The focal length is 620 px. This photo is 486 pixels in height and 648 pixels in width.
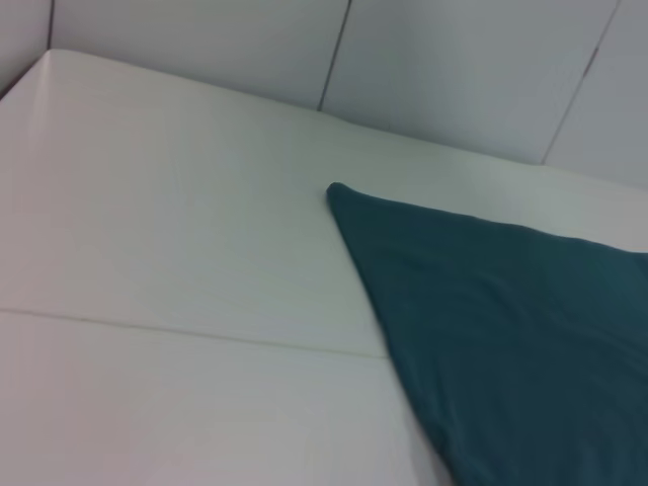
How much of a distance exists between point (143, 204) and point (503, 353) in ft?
1.031

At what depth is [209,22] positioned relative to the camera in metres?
0.868

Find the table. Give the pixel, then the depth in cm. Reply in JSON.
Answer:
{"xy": [183, 254], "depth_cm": 46.7}

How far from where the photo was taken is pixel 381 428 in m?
0.360

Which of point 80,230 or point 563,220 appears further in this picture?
point 563,220

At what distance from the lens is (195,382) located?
0.350 metres

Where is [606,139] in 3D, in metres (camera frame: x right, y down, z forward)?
(0.482, -0.180, 1.038)

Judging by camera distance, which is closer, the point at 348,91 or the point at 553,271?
the point at 553,271

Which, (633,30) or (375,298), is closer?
(375,298)

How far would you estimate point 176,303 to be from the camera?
41.0 centimetres

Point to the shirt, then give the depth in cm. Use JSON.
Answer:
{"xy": [506, 324], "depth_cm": 51.1}

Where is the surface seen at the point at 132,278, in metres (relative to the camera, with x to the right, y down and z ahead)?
(-0.126, 0.022, 0.420)

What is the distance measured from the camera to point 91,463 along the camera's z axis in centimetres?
28.5

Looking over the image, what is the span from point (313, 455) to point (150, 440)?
3.31 inches

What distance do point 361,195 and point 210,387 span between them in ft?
1.169

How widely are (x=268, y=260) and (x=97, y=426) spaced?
0.716 ft

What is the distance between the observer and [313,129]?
857 millimetres

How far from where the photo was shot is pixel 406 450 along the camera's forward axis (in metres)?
0.350

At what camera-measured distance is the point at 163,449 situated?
303 millimetres
